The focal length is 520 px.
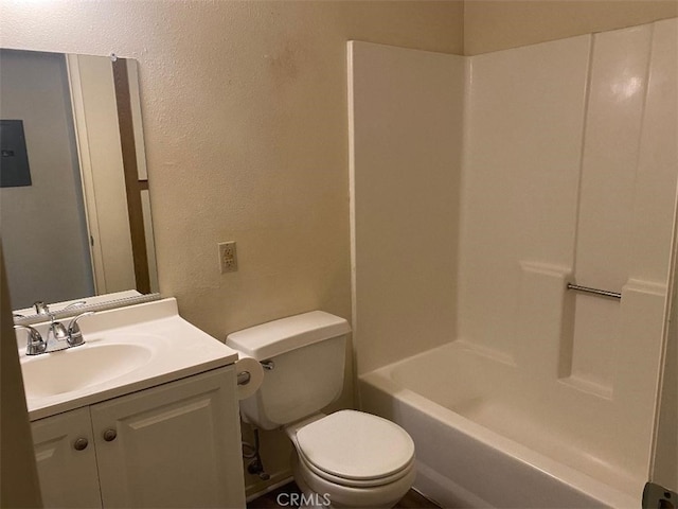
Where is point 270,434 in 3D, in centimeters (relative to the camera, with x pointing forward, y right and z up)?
(215, -28, -74)

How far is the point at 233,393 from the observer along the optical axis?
1491mm

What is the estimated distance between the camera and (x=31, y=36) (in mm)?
1450

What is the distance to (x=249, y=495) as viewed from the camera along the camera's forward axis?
213 centimetres

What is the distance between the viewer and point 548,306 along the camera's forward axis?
7.52 feet

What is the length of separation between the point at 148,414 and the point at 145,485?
0.20m

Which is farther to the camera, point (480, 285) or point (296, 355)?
point (480, 285)

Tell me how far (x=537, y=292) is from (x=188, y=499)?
1648mm

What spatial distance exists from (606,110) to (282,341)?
1.53 meters

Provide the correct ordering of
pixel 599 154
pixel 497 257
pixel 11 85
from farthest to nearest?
1. pixel 497 257
2. pixel 599 154
3. pixel 11 85

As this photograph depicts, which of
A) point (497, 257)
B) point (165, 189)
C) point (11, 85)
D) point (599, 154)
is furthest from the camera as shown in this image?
point (497, 257)

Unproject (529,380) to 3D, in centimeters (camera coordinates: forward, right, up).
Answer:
(241, 87, -58)

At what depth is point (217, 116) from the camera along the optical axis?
181cm

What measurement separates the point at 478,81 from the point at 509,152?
0.38 m

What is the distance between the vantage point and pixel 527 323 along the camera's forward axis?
2387 mm

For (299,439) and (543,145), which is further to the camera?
(543,145)

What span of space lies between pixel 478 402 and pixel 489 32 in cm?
173

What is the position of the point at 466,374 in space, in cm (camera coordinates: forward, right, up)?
(259, 63, -60)

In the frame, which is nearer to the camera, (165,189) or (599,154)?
(165,189)

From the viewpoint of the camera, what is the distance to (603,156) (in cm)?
207

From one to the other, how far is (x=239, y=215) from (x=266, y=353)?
1.67 feet

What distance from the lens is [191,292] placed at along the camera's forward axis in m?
1.86

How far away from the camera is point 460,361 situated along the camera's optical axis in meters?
2.62
